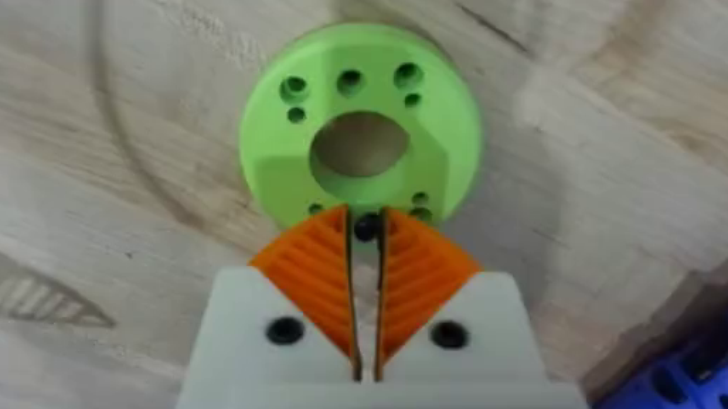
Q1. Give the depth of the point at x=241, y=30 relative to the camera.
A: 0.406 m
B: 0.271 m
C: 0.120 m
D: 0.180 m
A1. D

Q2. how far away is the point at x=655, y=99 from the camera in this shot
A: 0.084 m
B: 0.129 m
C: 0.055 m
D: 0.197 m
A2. D

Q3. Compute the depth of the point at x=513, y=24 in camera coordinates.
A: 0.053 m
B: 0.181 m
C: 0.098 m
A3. B

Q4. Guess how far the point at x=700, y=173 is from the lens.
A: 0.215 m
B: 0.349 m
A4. A

